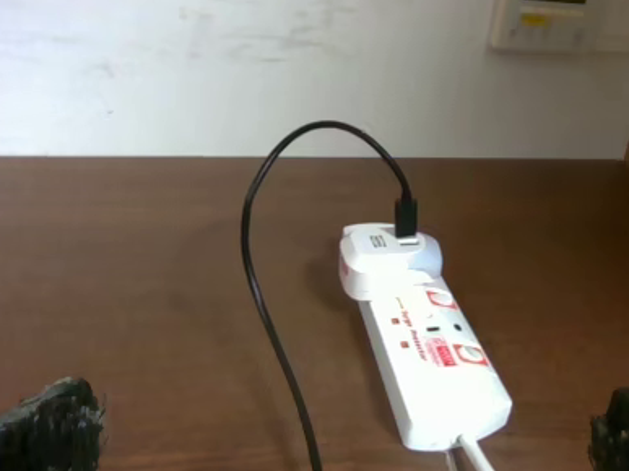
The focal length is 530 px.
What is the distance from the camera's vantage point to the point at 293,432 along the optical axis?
300mm

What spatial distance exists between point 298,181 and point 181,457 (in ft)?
1.130

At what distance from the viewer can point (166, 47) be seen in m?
0.548

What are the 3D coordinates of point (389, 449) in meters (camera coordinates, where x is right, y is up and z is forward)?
(0.042, -0.118, 0.293)

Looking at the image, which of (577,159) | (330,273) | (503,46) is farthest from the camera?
(577,159)

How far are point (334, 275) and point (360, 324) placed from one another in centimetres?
6.0

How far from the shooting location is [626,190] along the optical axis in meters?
0.612

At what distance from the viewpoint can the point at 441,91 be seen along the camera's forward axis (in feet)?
2.005

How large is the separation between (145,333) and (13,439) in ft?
0.978

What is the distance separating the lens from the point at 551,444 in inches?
11.75

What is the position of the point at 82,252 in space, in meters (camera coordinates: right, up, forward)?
(-0.186, -0.013, 0.440)

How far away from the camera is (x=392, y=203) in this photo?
54.4cm

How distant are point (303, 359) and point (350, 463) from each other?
8.1cm

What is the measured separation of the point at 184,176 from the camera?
22.46 inches

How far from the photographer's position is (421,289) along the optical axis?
0.371 m

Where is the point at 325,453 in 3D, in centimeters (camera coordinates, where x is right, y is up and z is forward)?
(0.7, -11.8, 28.9)

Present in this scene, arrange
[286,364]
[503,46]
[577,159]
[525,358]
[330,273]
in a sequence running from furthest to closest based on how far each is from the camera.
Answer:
[577,159] → [503,46] → [330,273] → [525,358] → [286,364]

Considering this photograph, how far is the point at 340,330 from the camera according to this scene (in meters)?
0.375

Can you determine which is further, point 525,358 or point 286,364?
point 525,358

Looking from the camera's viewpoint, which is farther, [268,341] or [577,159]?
[577,159]

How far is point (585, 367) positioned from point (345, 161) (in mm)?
362

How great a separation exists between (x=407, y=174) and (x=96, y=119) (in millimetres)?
347

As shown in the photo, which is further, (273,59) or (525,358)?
(273,59)
